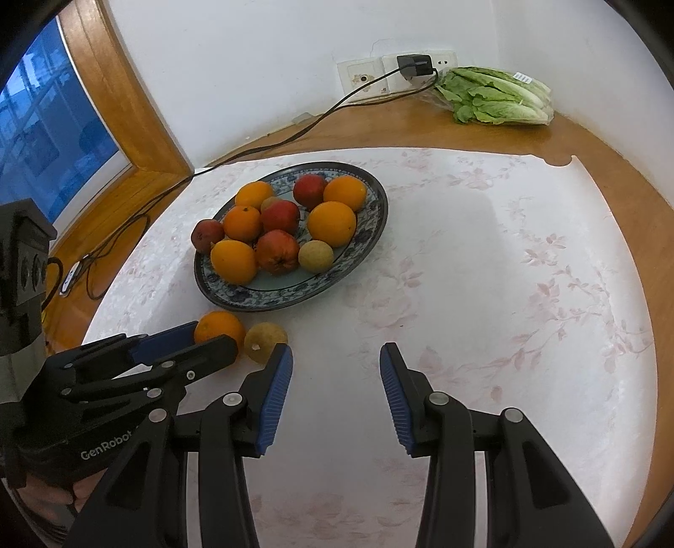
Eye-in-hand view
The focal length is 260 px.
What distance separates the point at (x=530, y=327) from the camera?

12.6 cm

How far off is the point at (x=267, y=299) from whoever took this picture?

17.8 cm

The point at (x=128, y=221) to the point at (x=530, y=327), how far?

63.6 cm

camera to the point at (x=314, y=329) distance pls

16.6 cm

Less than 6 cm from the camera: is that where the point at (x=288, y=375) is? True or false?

false

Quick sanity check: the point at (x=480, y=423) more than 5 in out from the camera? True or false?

false

